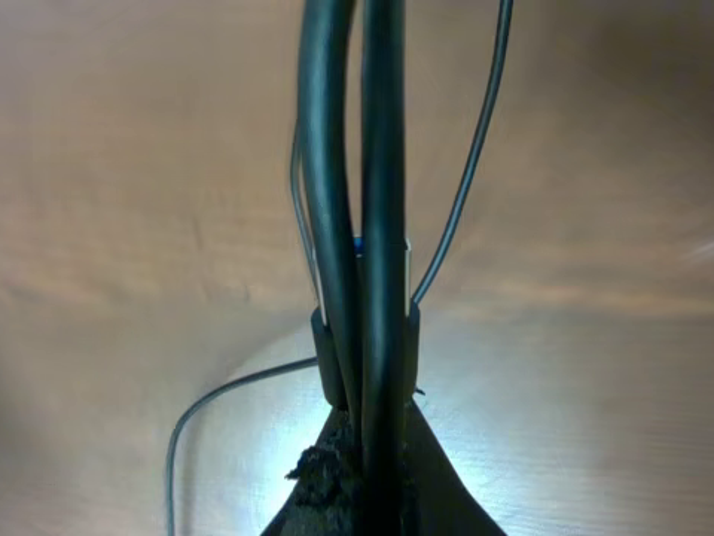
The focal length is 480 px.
Can you tell if the point at <140, 23> is more than 0.6 meters away from the camera? Write 1 for yes and 0 for no. 0
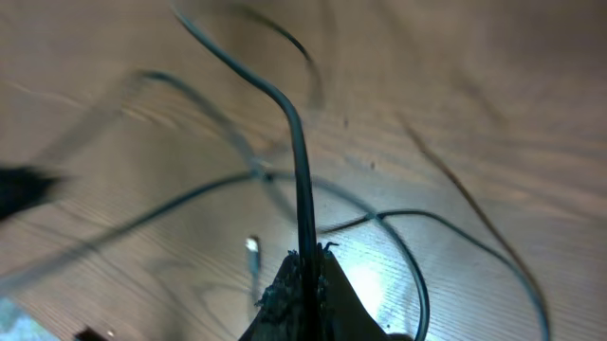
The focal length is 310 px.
Can you tell if the point at <195, 18> is more than 0.8 meters away from the camera? Write 1 for yes and 0 for no. 0
